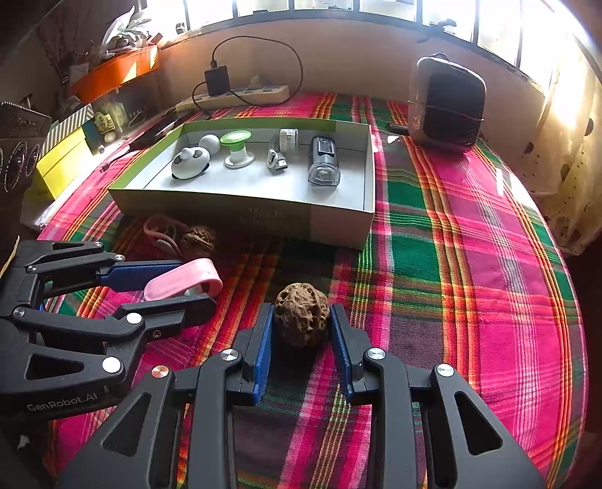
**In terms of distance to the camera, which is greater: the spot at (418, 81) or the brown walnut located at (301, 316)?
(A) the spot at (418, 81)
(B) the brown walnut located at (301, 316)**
A

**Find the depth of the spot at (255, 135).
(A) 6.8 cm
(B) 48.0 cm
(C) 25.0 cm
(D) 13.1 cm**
C

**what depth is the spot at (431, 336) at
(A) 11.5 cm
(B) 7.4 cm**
A

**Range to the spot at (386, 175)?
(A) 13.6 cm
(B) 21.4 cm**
B

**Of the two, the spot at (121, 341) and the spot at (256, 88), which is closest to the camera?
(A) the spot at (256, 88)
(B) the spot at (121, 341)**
B

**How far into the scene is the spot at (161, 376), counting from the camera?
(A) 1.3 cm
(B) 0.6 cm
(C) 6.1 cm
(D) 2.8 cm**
C

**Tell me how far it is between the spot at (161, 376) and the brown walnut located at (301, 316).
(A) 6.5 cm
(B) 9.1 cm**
A

